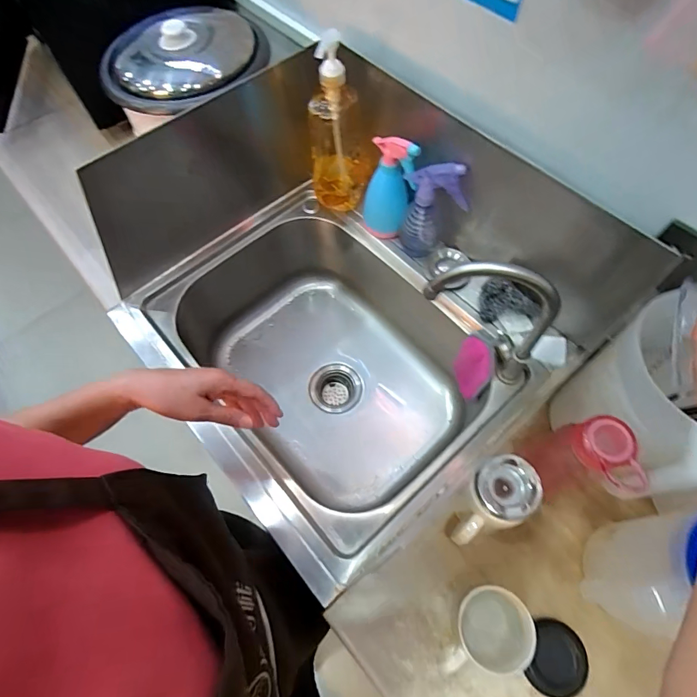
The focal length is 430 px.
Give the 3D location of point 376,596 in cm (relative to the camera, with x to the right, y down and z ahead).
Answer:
(3.8, 32.9, 56.8)

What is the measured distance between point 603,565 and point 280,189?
0.807 m

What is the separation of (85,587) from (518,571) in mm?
555

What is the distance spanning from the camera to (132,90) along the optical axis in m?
0.675

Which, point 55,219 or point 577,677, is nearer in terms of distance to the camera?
point 577,677

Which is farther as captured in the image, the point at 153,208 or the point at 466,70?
the point at 153,208

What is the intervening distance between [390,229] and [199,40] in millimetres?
449

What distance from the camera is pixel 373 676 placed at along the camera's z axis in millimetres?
537

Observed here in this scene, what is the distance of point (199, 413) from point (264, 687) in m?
0.250

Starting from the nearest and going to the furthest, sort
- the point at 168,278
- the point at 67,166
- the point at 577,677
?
the point at 577,677, the point at 168,278, the point at 67,166

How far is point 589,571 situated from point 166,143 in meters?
0.880

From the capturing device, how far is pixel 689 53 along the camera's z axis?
1.308 ft

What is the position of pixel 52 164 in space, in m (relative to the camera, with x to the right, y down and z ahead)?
(-0.675, -0.420, 0.975)

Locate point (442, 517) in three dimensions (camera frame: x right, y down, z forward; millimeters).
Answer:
(135, 243, 615)

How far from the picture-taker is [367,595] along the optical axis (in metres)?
0.569

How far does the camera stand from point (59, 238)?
88.2 centimetres

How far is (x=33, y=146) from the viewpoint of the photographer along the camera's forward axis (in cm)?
99.9

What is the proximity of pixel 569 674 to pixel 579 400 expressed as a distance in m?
0.328

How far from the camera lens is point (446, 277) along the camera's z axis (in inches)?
20.38

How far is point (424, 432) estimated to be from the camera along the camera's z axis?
84.7 cm

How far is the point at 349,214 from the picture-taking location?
0.849 meters

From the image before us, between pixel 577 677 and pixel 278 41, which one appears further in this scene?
pixel 278 41

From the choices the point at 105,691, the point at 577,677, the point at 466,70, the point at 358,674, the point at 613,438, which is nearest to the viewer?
the point at 105,691
